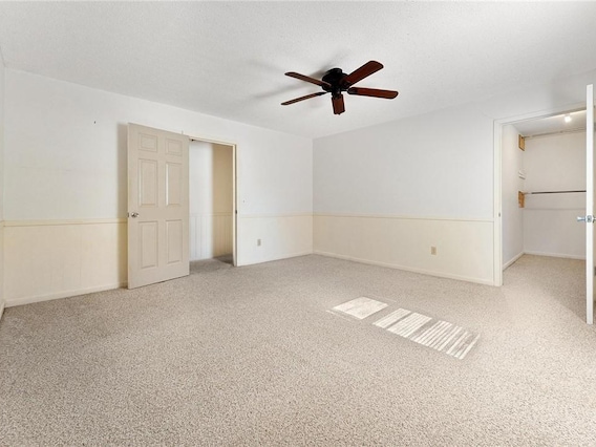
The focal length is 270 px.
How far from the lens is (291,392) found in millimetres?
1392

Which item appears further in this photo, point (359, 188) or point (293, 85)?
point (359, 188)

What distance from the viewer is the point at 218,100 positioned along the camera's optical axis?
343 centimetres

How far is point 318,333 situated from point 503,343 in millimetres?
1282

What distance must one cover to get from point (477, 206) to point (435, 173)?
69cm

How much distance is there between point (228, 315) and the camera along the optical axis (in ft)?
7.92

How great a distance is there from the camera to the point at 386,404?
1.30 meters

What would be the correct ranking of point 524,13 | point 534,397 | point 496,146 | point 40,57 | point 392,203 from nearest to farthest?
point 534,397 < point 524,13 < point 40,57 < point 496,146 < point 392,203

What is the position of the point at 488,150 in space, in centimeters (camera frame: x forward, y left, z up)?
(329, -233, 89)

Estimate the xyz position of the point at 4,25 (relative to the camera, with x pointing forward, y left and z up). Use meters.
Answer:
(2.04, 2.17, 1.46)

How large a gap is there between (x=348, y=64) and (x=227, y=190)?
359cm

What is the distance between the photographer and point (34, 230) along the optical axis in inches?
109

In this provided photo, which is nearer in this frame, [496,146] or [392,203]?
[496,146]

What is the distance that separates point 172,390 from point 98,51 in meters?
2.74

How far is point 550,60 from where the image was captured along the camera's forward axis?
2448 mm

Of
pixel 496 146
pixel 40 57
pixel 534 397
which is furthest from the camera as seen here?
pixel 496 146

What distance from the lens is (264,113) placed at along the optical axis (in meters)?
3.94

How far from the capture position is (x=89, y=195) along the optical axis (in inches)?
121

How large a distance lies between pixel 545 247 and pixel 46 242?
7774 millimetres

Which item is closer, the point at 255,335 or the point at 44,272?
the point at 255,335

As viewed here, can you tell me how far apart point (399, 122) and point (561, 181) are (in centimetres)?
362

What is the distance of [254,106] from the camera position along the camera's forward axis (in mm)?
3640

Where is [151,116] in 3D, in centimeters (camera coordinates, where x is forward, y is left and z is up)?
(350, 187, 136)
